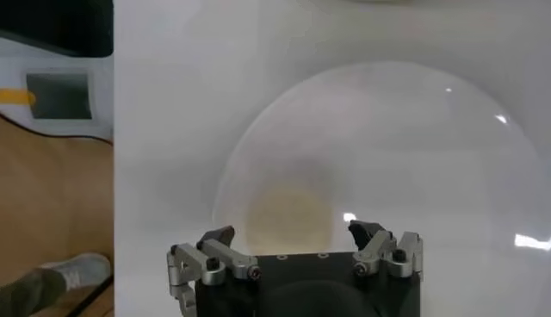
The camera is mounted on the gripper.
the surface at (x=34, y=75) distance from lens - 73.3 cm
the bun @ (x=288, y=215) camera depth - 27.2 cm
sensor-to-surface at (x=117, y=137) distance - 26.7 cm
